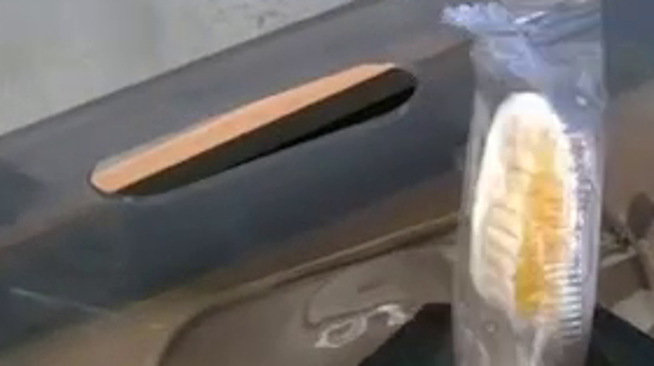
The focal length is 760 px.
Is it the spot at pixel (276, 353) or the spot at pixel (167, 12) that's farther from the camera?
spot at pixel (167, 12)
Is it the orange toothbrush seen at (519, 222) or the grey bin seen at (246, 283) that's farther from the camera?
grey bin
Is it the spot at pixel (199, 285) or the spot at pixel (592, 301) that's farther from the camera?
spot at pixel (199, 285)
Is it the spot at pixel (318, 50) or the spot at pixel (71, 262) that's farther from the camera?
spot at pixel (71, 262)
